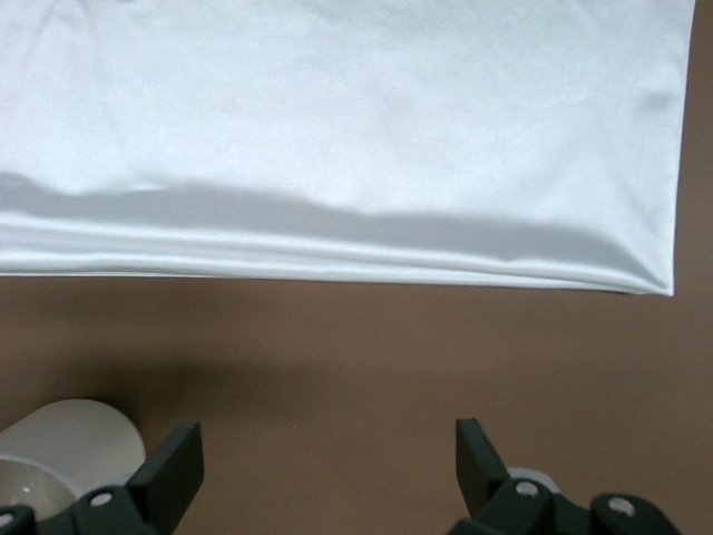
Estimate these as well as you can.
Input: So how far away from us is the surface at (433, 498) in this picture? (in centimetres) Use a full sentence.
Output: Seen from the camera, the surface at (433, 498) lies at a depth of 31.9 centimetres.
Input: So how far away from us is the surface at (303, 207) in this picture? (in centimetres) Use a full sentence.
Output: Seen from the camera, the surface at (303, 207) lies at a depth of 29.0 centimetres.
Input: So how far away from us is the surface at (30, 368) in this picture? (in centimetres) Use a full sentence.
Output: Seen from the camera, the surface at (30, 368) lies at a depth of 28.0 centimetres.
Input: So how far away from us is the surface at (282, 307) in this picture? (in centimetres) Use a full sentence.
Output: Seen from the camera, the surface at (282, 307) lies at a depth of 29.8 centimetres.
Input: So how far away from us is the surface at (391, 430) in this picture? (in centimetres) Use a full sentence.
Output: Seen from the camera, the surface at (391, 430) lies at a depth of 31.3 centimetres.
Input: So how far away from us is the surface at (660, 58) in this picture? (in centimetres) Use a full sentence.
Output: Seen from the camera, the surface at (660, 58) lies at a depth of 32.2 centimetres.
